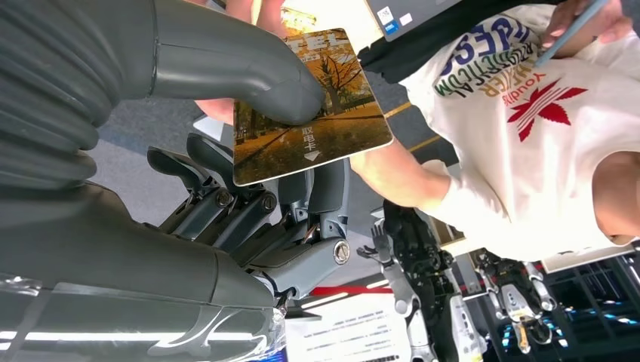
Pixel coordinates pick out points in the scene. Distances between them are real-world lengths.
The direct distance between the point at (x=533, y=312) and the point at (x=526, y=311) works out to 7.9 centimeters.
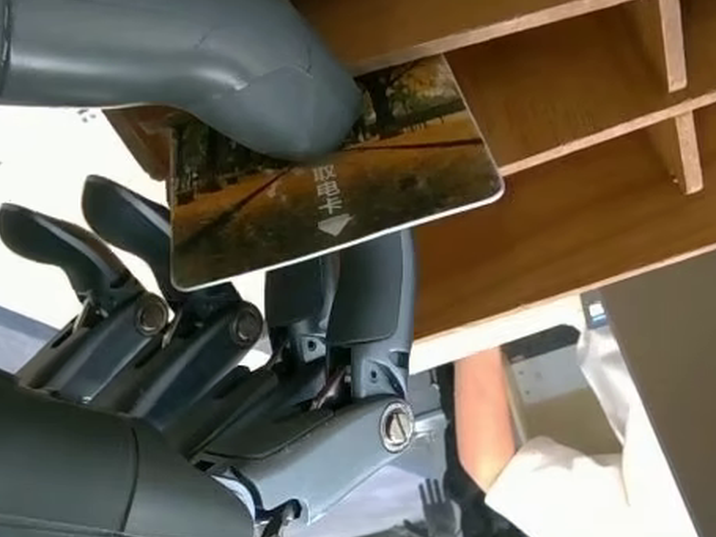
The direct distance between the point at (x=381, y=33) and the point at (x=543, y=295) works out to 7.3 centimeters.
